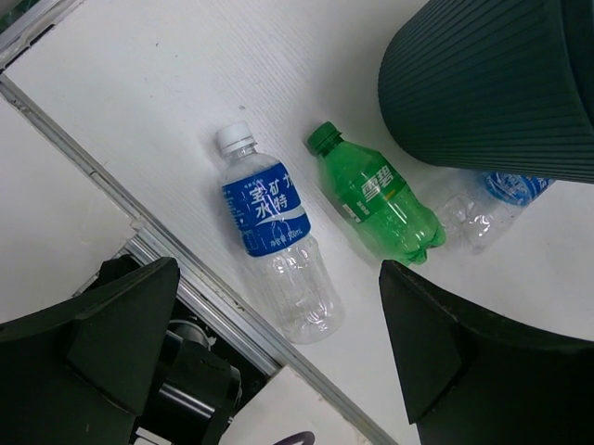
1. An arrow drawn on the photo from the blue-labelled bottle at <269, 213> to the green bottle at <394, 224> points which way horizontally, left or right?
right
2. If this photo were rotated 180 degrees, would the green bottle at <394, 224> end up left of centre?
yes
